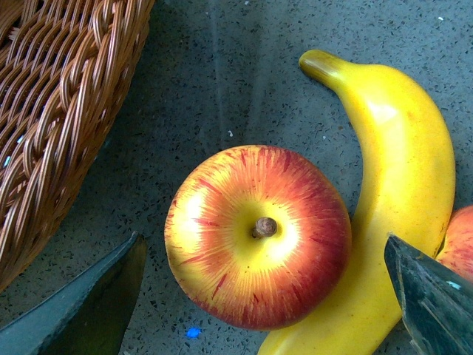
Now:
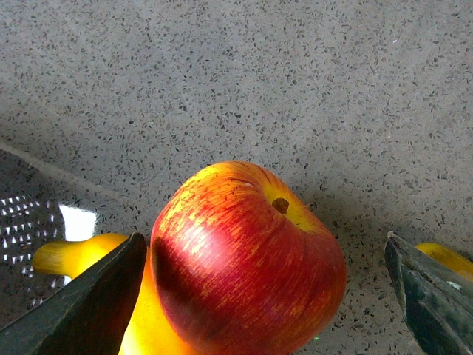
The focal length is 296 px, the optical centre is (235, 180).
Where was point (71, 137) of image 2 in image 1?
out of view
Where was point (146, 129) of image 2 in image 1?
[367, 6]
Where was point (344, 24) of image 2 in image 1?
out of view
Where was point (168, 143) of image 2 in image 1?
[385, 24]
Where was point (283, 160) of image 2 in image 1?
out of view
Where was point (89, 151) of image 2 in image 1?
[308, 7]
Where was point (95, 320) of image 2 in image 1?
on the gripper
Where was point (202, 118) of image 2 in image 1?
[421, 14]
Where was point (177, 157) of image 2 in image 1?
[391, 39]
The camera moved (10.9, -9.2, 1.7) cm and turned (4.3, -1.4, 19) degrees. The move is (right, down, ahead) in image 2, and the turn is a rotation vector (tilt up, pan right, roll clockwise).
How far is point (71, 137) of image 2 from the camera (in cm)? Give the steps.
In image 1: out of view, so can't triangulate
Depth by eye ≈ 19.0 cm
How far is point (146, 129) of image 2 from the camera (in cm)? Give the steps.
In image 1: (367, 6)
Lens distortion: small
Corrected for the turn = (367, 6) rotated by (-4.3, 1.4, -19) degrees = (311, 0)
Parallax in x = 311 - 146 = 165 px
Pixels from centre = 311 - 235 = 76 px
Depth = (focal length · move right - pixels from centre · move ahead) / parallax = (296 · 10.9 - 76 · 1.7) / 165 = (3226.4 - 129.2) / 165 = 3097.2 / 165 = 18.8 cm
